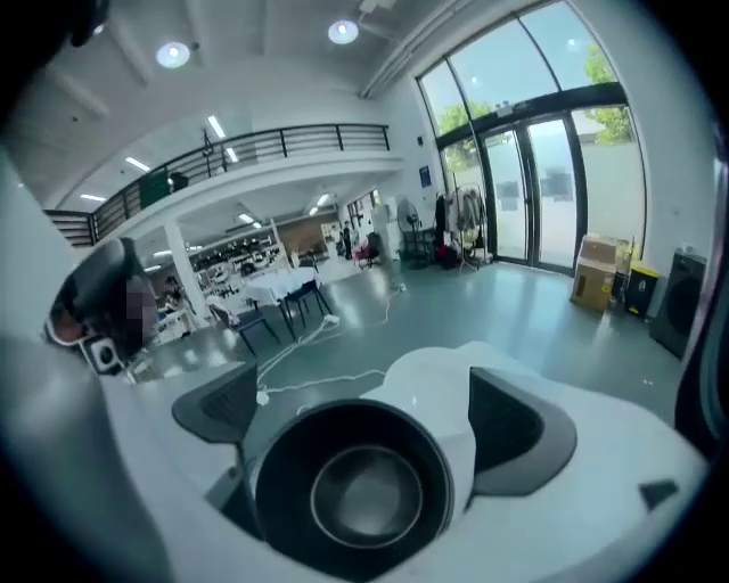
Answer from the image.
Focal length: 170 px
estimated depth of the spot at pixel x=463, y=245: 9.3 feet
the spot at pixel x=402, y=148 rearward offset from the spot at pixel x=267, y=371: 6.3 feet
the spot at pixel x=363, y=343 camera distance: 5.4 feet
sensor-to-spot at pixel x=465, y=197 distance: 8.0 feet
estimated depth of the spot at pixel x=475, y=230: 8.9 feet
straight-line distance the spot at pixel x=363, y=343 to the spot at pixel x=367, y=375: 1.4 feet
